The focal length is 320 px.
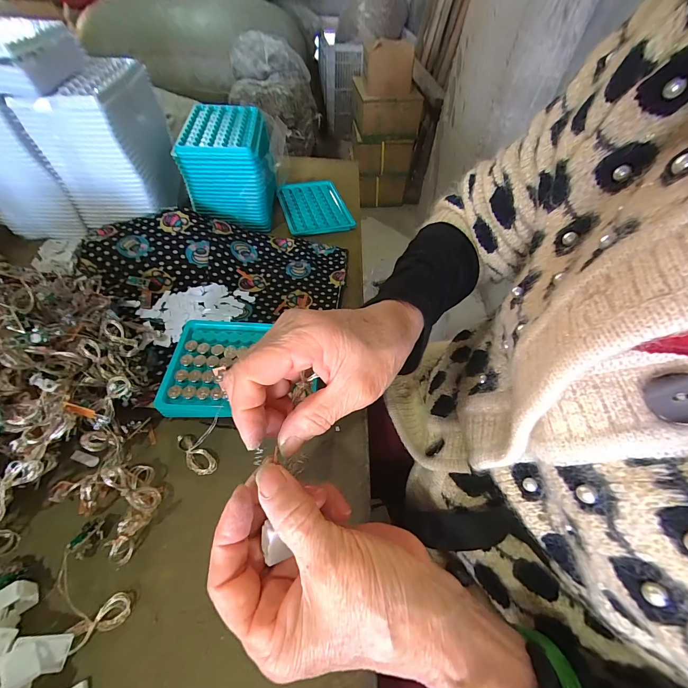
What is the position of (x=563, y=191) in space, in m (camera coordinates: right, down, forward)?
(0.139, -0.096, 0.204)

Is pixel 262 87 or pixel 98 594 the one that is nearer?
pixel 98 594

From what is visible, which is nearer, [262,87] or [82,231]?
[82,231]

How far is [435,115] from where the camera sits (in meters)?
1.724

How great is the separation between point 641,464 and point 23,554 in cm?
36.8

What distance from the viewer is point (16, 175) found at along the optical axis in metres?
0.352

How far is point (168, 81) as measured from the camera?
68.45 inches

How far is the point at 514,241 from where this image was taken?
0.933 feet

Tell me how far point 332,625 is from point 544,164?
1.006 ft

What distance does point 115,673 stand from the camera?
0.190m

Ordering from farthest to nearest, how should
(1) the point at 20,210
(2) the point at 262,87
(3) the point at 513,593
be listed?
(2) the point at 262,87
(1) the point at 20,210
(3) the point at 513,593

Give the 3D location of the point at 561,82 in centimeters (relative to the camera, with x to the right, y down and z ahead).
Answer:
(65.9, -79.0, 97.5)

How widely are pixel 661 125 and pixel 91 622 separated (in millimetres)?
424

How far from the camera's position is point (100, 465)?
259mm

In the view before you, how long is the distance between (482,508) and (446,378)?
0.415 feet

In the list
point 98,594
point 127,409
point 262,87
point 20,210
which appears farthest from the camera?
point 262,87

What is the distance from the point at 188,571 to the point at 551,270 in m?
0.311

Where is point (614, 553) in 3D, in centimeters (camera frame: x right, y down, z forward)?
(11.8, 9.1, 14.0)

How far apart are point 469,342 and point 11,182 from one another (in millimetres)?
546

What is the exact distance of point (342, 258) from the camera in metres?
0.426

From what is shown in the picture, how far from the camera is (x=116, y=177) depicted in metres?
0.361

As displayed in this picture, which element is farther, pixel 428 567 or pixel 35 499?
pixel 35 499

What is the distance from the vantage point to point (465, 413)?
235mm
